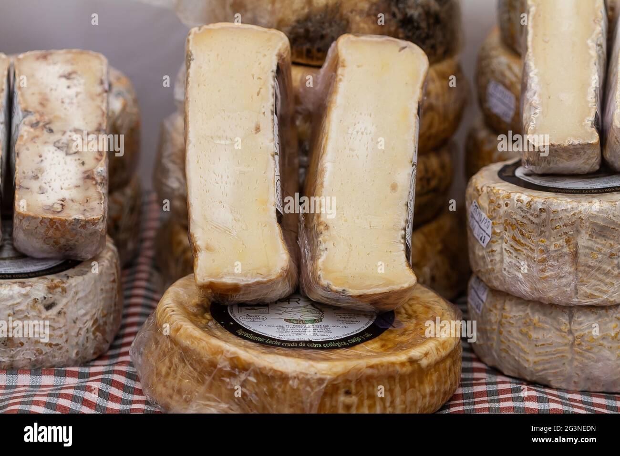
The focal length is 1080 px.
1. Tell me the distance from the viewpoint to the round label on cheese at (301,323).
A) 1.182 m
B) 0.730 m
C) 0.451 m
B
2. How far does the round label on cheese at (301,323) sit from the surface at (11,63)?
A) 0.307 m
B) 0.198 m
A
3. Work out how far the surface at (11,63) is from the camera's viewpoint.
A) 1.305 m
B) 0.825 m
B
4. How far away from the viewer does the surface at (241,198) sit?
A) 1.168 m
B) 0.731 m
B
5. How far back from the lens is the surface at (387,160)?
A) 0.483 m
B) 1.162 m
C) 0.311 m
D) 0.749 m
D
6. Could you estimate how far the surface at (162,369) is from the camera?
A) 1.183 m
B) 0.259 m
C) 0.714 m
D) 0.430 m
C
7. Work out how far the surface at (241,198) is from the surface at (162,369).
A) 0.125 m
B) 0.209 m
A
